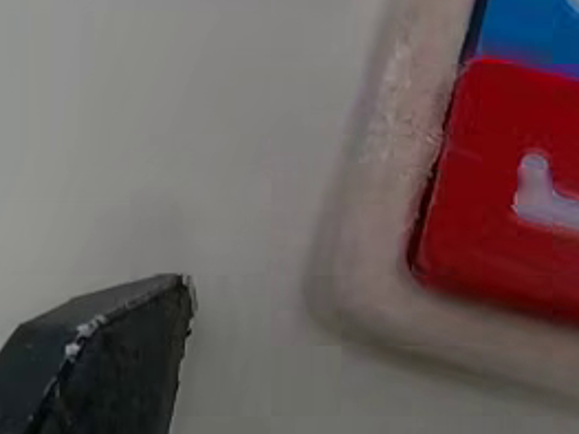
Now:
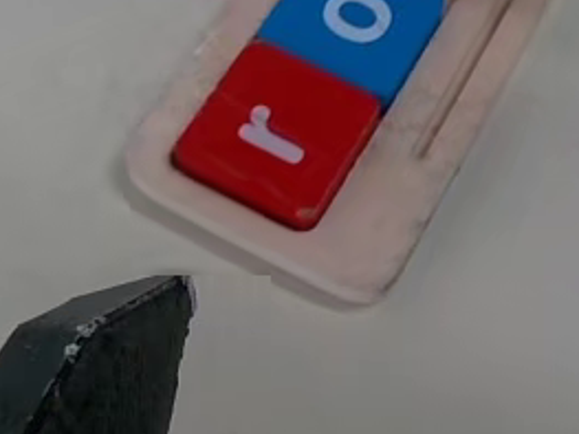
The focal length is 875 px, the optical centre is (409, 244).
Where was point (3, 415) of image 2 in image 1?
on the gripper
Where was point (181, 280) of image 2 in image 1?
on the gripper
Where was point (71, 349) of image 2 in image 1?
on the gripper
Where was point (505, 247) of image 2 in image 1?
out of view
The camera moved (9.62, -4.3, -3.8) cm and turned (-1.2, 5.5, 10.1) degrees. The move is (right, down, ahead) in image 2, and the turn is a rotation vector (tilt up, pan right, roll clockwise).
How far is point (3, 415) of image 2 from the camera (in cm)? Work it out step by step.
Same point in image 1: it moves with the camera, so can't triangulate
Depth ≈ 6.7 cm
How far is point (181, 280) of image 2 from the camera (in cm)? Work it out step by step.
Same point in image 1: it moves with the camera, so can't triangulate
Depth ≈ 10.1 cm
